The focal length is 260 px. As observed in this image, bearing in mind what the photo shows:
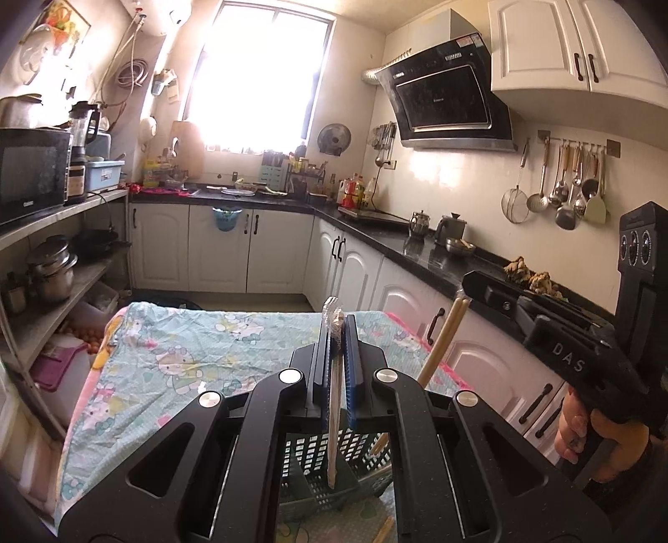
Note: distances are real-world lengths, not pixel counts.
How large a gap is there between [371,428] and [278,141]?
228.9cm

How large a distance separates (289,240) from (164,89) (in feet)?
5.43

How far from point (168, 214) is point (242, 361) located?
4.244 feet

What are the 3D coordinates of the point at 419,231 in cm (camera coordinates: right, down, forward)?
(44.3, -17.9, 127.1)

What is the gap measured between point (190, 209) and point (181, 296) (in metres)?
0.59

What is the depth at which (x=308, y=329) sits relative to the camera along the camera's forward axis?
62.3 centimetres

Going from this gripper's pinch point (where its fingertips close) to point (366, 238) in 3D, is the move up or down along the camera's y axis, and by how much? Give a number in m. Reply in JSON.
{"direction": "up", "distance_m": 0.152}

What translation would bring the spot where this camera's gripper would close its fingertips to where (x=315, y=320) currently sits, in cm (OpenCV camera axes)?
(-4.7, 11.0, 54.6)

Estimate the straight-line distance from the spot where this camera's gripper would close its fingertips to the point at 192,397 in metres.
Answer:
0.38

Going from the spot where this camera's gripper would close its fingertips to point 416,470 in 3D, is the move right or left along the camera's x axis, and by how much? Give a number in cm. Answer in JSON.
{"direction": "right", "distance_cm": 1.8}

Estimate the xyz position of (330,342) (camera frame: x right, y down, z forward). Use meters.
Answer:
(-0.001, 0.030, 0.100)

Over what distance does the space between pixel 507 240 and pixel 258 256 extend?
1.46 meters

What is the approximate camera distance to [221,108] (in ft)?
5.62

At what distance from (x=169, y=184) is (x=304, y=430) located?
1.88 metres

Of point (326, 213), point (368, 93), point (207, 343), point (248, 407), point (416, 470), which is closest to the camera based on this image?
point (416, 470)

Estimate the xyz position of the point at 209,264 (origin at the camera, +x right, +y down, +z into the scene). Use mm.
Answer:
(-809, -11, 1543)

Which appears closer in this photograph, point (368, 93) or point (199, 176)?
point (199, 176)

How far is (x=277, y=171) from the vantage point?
2.00 m

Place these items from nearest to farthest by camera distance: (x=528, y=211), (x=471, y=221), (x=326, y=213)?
(x=528, y=211) < (x=471, y=221) < (x=326, y=213)

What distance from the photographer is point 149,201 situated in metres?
1.24

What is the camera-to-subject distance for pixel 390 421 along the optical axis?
64mm

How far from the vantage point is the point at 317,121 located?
1.98 metres

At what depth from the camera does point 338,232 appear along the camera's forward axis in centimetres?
138.2

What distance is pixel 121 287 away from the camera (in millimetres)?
1200

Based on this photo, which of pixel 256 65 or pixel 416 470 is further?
pixel 256 65

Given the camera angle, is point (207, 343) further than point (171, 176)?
No

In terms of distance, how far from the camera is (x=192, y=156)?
5.462 feet
